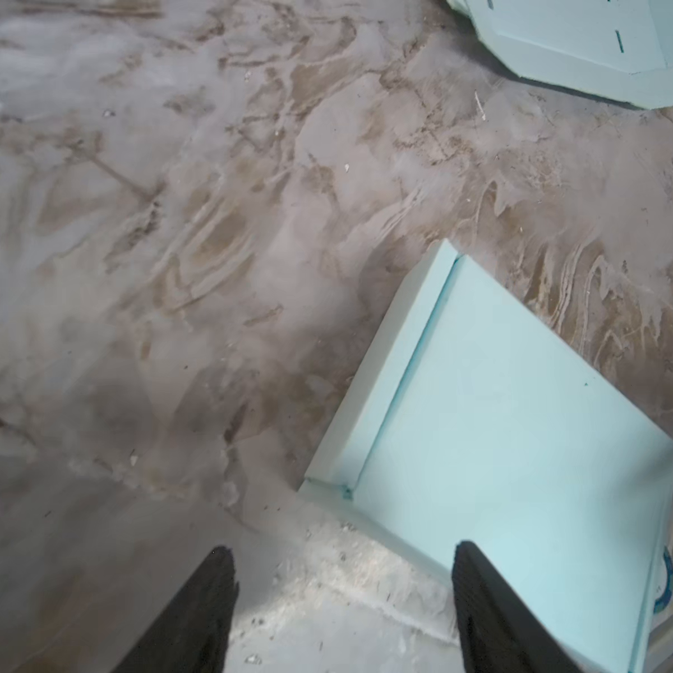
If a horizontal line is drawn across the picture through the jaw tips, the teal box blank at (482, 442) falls above it.
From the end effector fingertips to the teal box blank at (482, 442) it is 7.3 cm.
